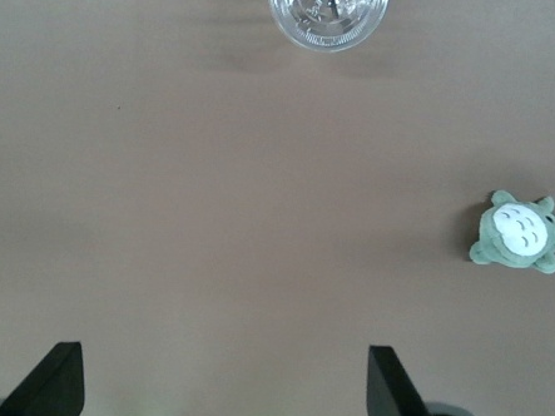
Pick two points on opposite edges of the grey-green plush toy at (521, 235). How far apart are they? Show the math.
Actual span: about 7.6 cm
Endpoints: (517, 267), (526, 202)
Apparent span = sqrt((526 - 517)^2 + (267 - 202)^2) = 66 px
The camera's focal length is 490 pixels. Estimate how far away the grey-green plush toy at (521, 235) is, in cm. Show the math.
Distance = focal length * actual span / apparent span = 490 * 7.6 / 66 = 56.4 cm
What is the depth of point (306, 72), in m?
0.55
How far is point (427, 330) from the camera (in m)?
0.64
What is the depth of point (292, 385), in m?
0.66
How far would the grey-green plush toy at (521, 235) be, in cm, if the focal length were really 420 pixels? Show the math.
Distance = focal length * actual span / apparent span = 420 * 7.6 / 66 = 48.4 cm
